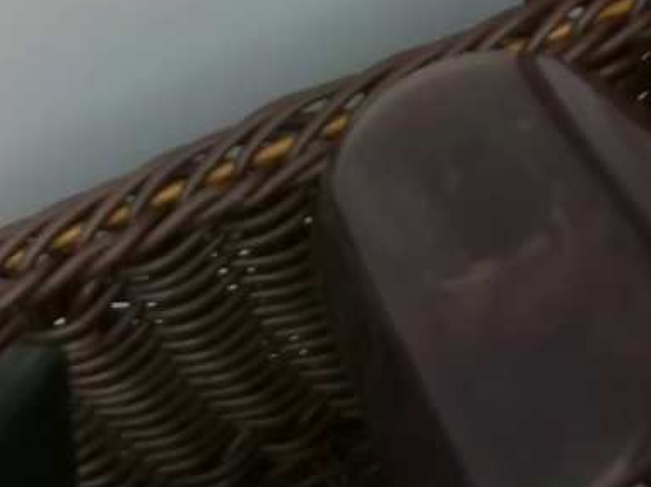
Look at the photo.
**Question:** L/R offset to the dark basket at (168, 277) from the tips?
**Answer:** left 3.4 cm

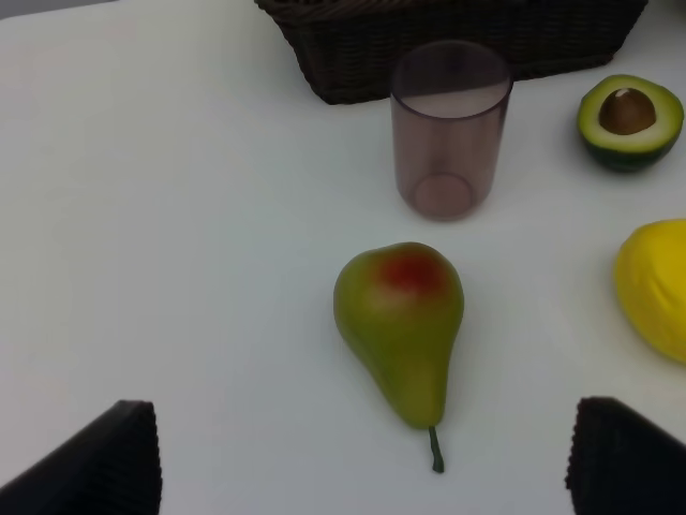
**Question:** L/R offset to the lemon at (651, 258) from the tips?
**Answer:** right 15.9 cm

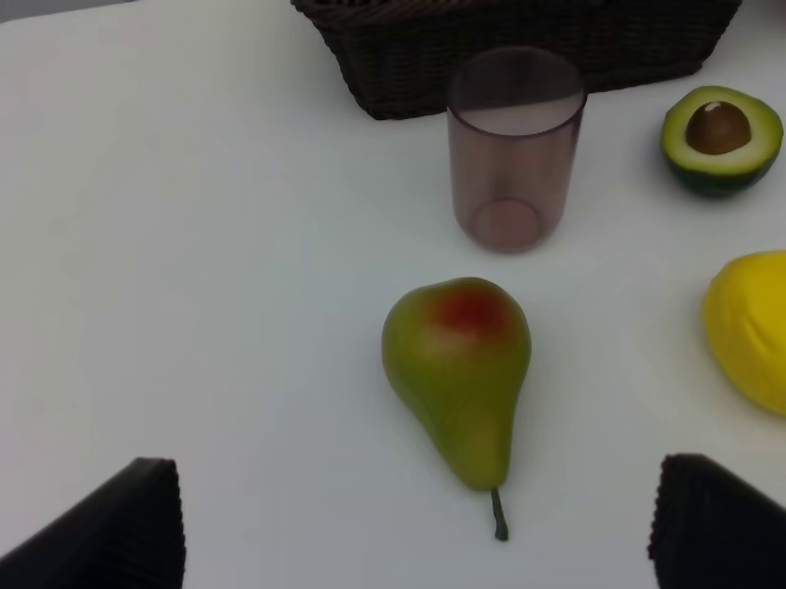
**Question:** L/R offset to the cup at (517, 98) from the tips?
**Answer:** right 6.0 cm

